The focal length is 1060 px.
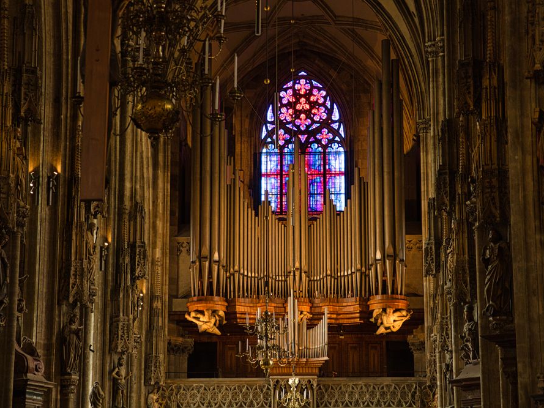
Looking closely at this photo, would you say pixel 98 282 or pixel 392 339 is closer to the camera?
pixel 98 282

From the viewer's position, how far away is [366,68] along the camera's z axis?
35.1 metres

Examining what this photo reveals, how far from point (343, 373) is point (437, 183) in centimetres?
1314

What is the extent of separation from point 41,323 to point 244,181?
17.3 m

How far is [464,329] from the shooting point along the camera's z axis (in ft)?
57.2

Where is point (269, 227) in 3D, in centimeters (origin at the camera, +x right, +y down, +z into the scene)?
(-7, 67, 3055)

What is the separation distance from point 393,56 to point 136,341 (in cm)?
1364

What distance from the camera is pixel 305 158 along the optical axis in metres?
35.3

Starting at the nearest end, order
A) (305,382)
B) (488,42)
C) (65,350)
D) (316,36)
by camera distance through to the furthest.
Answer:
1. (488,42)
2. (65,350)
3. (305,382)
4. (316,36)

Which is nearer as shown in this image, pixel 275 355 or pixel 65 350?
pixel 65 350

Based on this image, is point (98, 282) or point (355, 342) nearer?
point (98, 282)

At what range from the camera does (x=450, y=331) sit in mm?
21129

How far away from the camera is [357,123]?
35335 mm

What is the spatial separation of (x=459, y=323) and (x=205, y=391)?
36.9 feet

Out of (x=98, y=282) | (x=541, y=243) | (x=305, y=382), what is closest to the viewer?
(x=541, y=243)

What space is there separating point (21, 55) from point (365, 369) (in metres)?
19.2

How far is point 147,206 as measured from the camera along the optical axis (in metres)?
28.2

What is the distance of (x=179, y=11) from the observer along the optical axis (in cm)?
1203

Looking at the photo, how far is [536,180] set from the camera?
1219 cm

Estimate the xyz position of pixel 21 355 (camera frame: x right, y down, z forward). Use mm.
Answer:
(-3660, 2219, 15441)

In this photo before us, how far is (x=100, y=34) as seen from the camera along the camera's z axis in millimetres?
13312

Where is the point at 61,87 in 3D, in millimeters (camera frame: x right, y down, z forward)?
(-3806, -2113, 19090)

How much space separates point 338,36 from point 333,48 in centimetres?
71
